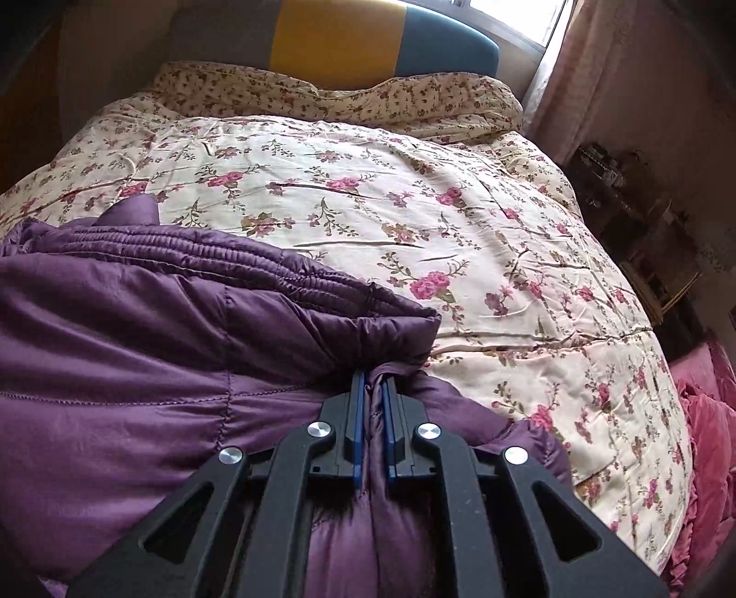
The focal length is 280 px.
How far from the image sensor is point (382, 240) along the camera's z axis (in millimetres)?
192

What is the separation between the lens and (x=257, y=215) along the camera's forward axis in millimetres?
183

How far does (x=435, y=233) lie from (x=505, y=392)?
129mm

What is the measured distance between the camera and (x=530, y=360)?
0.514 feet

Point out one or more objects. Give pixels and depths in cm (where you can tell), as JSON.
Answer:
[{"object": "cluttered shelf", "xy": [644, 216]}, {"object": "small-flowered cover", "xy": [368, 96], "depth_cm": 62.6}, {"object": "jacket", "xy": [138, 321], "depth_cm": 8.5}]

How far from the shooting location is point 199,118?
0.387 metres

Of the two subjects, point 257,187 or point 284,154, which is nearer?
point 257,187

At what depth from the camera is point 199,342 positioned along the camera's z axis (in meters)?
0.098

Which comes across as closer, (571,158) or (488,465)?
(488,465)

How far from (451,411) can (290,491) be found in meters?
0.075

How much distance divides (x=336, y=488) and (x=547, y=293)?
22.3 centimetres

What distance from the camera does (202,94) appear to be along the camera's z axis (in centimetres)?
54.1

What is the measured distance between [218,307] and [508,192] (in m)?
0.358

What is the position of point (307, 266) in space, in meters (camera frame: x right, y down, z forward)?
(-0.027, -0.019, 0.124)

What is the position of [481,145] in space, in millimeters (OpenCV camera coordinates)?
(363, -517, 735)

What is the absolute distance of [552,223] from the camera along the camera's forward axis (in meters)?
0.298

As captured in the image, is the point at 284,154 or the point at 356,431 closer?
the point at 356,431

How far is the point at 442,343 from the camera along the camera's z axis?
150mm
